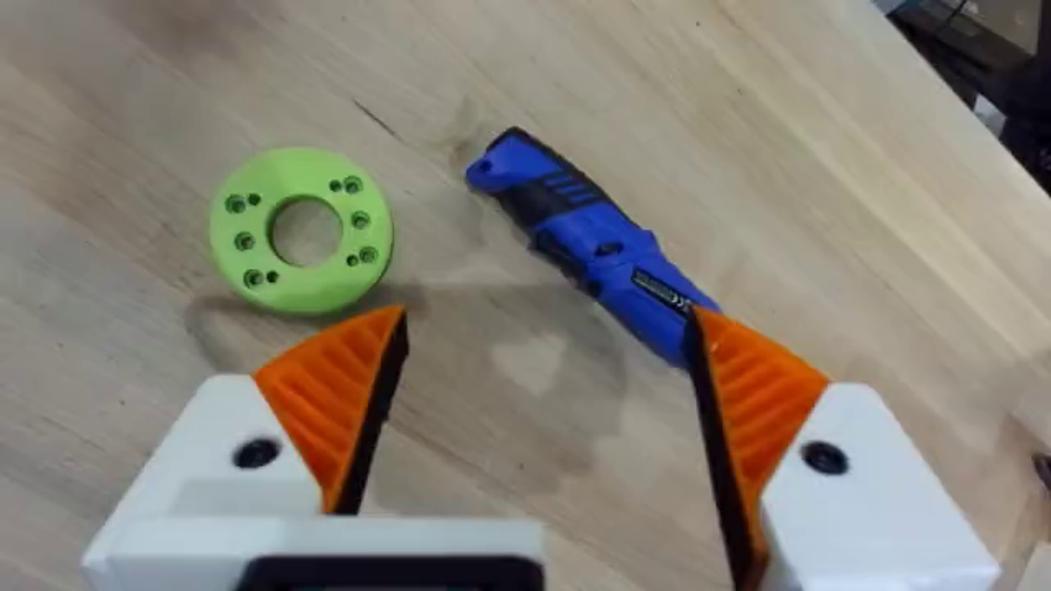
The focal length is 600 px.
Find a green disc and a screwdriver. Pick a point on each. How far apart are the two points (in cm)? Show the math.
Green disc: pixel (302, 230), depth ≈ 31.8 cm
Screwdriver: pixel (595, 248), depth ≈ 32.3 cm
Difference in the image plane ≈ 15.5 cm
Depth difference = 32.3 - 31.8 = 0.5 cm
Total distance = sqrt(difference in the image plane^2 + depth difference^2) = sqrt(15.5^2 + 0.5^2) = 15.5 cm
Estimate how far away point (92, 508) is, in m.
0.292
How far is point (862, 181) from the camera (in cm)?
43.6
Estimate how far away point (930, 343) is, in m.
0.452
